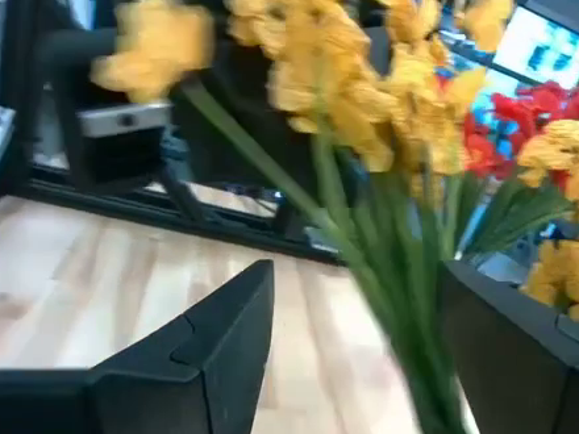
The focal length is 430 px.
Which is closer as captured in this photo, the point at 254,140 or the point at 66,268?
the point at 254,140

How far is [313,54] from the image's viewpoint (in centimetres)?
13.2

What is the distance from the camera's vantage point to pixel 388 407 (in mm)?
413

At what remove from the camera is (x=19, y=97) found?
19.69 inches

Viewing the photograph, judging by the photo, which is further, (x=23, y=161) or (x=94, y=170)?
(x=23, y=161)

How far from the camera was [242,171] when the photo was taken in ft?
0.543

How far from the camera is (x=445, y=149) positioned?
0.130m

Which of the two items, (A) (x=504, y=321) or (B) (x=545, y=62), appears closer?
(A) (x=504, y=321)

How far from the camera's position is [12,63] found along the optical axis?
0.485 m

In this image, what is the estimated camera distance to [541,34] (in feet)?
14.591

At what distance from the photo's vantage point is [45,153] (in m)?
0.568

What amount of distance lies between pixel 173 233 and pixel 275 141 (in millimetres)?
468

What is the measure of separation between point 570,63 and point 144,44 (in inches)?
218.94

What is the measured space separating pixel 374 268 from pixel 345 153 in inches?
1.47

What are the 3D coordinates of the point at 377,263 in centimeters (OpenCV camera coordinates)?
(2.7, 1.4, 13.2)

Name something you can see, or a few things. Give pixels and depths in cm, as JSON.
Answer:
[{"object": "yellow stems", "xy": [400, 240], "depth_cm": 12.9}]

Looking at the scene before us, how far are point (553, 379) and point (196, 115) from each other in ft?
0.450

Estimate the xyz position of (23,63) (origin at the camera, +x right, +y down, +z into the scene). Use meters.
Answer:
(-0.291, -0.169, 0.487)
